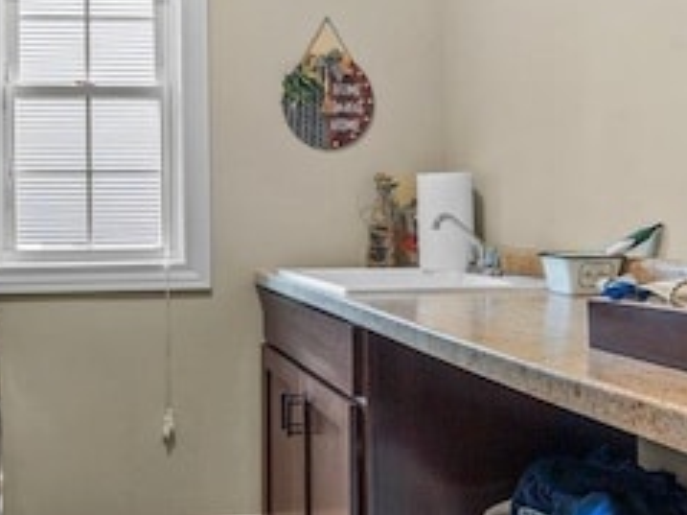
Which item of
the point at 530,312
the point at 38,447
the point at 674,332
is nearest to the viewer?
the point at 674,332

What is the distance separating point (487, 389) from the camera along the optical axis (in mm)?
1963

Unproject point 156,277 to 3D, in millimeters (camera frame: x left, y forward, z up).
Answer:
(584, 2728, -62)

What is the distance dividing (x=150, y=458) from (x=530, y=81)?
1.57m

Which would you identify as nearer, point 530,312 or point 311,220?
point 530,312

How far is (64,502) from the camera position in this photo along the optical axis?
106 inches

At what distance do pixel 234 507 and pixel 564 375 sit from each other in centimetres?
196

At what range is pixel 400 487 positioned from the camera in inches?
75.4

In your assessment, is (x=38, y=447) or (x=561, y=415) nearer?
(x=561, y=415)

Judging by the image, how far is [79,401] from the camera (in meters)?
2.68

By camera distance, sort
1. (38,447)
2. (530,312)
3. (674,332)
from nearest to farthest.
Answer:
(674,332) < (530,312) < (38,447)

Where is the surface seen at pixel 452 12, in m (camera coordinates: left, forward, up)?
(-0.33, 2.94, 0.78)

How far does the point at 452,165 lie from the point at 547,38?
0.64 metres

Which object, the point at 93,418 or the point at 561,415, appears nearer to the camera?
the point at 561,415

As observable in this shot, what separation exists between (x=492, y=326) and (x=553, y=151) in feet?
3.27

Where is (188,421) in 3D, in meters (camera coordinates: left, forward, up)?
(0.50, 2.80, -0.51)

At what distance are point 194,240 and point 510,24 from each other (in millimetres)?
1109

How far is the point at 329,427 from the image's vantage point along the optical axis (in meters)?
2.15

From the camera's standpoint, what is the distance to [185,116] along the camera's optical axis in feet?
9.01

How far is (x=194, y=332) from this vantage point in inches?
110

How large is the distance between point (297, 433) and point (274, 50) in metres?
1.19

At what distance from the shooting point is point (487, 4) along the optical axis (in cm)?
272

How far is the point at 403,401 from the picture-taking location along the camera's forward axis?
191 centimetres
